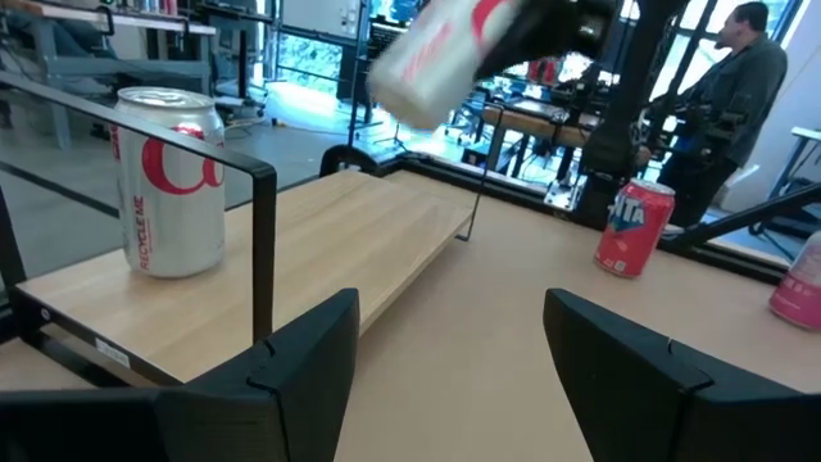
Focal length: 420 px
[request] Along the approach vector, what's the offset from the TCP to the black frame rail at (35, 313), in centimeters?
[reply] Depth-wise, along the approach, the black frame rail at (35, 313) lies in front of the fingers by 14.0 cm.
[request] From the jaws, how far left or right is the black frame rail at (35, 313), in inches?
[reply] The lateral move that lines the hand up with the black frame rail at (35, 313) is 10.3 in left.
